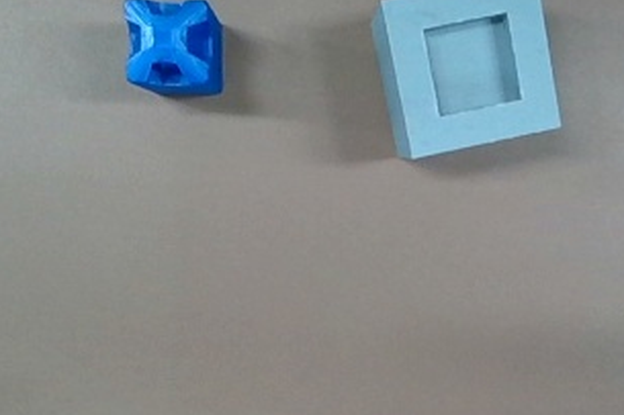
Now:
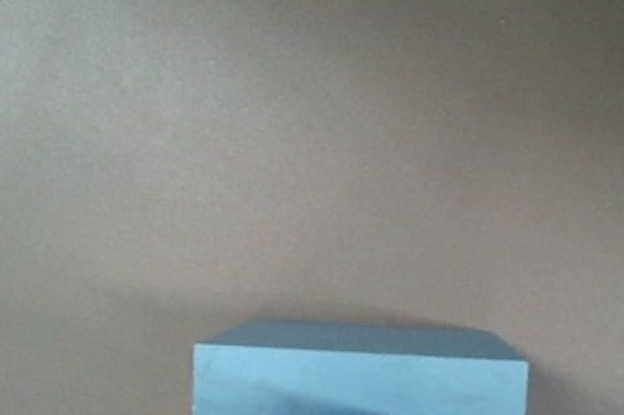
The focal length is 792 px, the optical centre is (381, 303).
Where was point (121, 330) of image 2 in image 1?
[302, 47]
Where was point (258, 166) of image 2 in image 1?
out of view
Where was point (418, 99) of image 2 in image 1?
out of view
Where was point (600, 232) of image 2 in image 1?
out of view
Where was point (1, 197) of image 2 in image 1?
out of view
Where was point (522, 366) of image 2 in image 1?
out of view
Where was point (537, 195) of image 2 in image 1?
out of view
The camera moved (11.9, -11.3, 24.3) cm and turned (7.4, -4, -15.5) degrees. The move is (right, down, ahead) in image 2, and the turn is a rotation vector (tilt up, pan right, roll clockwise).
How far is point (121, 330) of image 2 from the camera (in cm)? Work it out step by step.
Same point in image 1: (302, 47)
Lens distortion: small
Corrected for the turn = (302, 47) rotated by (-7.4, 4, 15.5) degrees = (414, 151)
Shift in x = 414 − 121 = 293 px
Pixels from centre = 414 − 381 = 33 px
Depth = (focal length × move right − pixels from centre × move ahead) ÷ shift = (792 × 11.9 − 33 × 24.3) ÷ 293 = (9424.8 − 801.9) ÷ 293 = 8622.9 ÷ 293 = 29.4 cm
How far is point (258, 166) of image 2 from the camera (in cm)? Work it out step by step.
Same point in image 1: out of view, so can't triangulate
Depth by eye ≈ 28.8 cm
